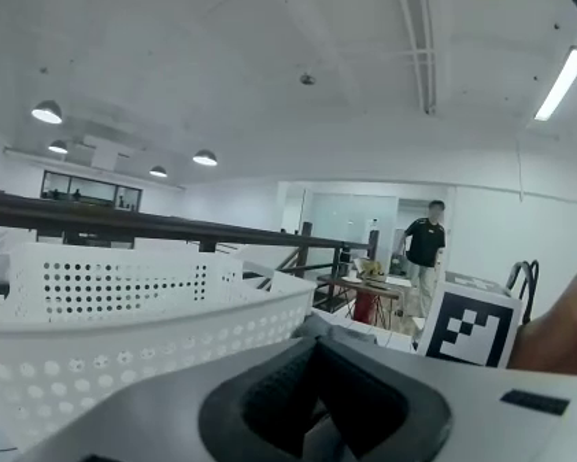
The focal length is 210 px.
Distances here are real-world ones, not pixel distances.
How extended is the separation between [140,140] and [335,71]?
6091 millimetres

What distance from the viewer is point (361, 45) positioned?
205.0 centimetres

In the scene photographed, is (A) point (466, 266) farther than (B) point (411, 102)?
No

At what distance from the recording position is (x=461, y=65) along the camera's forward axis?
1668mm

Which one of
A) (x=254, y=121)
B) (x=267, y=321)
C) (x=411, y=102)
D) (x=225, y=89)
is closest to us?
(x=267, y=321)

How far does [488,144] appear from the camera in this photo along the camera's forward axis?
2.212 metres

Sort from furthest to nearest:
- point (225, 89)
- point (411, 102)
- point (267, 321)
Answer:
point (225, 89)
point (411, 102)
point (267, 321)

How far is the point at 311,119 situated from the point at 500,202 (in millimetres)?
3709

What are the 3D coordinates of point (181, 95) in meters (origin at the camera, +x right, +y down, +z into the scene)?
(-2.235, -2.751, 3.596)

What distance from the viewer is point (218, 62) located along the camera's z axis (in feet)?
8.963

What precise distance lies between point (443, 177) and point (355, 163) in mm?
1494

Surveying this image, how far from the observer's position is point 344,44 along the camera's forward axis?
2101 millimetres

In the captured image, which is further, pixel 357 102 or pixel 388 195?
pixel 388 195

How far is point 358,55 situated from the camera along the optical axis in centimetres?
222.4

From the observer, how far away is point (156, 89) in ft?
11.131

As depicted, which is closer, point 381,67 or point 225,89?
point 381,67

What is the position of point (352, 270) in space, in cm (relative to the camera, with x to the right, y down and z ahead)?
(48.8, 30.6, 150.9)

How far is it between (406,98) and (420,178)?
142.1cm

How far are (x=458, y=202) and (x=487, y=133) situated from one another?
1.265 meters

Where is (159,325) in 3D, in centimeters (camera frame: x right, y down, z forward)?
(-8.9, 6.4, 12.5)

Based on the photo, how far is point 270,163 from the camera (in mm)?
4448

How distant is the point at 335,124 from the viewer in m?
3.652

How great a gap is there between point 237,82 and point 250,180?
7.631ft
